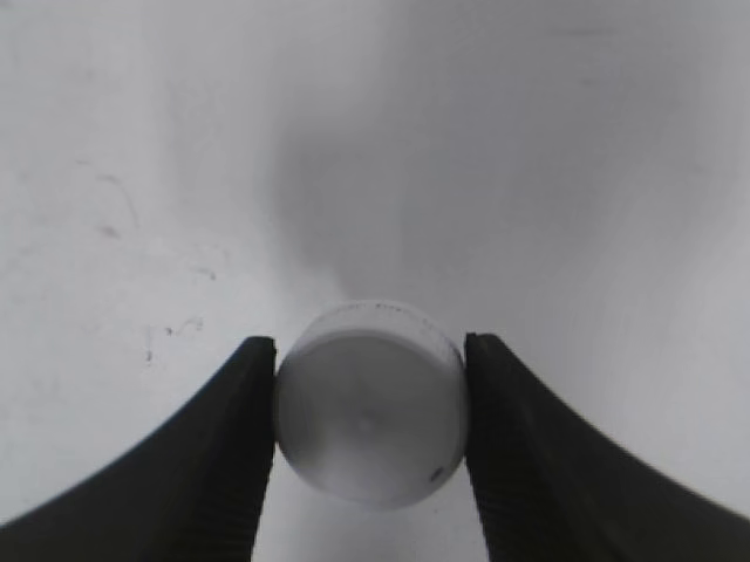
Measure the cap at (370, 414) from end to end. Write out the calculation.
Actual size ≈ 4.0 cm
Edges: (370, 301), (370, 506)
Apparent size = 506 - 301 = 205 px
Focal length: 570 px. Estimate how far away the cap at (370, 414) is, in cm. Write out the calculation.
Depth = focal length · actual size / apparent size = 570 · 4.0 / 205 = 11.1 cm
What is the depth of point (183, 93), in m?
0.15
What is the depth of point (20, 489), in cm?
18.6
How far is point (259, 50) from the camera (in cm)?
14.2
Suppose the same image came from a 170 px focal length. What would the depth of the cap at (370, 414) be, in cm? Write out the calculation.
Depth = focal length · actual size / apparent size = 170 · 4.0 / 205 = 3.3 cm
